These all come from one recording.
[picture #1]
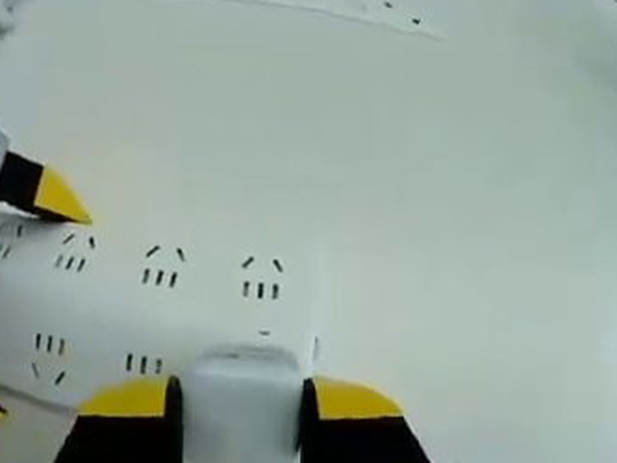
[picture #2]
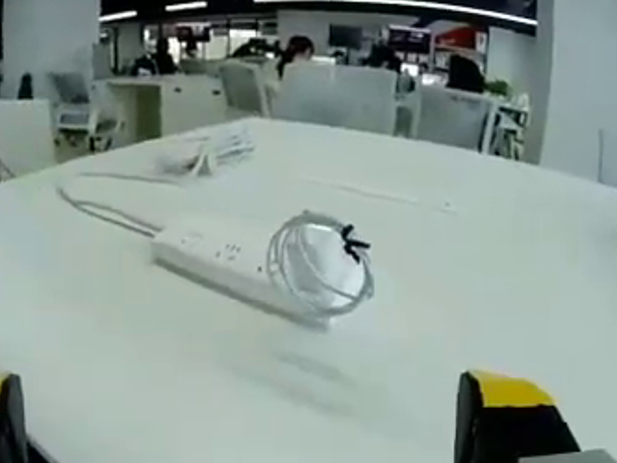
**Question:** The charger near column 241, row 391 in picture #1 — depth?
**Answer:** 0.097 metres

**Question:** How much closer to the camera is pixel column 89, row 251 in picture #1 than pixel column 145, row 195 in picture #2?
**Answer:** 0.385 metres

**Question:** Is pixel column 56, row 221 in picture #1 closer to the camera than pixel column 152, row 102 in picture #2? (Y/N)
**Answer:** Y

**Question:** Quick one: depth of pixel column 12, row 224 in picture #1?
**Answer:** 0.165 metres

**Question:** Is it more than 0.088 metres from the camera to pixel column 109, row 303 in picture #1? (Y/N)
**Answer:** Y

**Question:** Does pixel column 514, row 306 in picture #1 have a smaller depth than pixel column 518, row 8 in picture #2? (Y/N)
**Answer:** Y

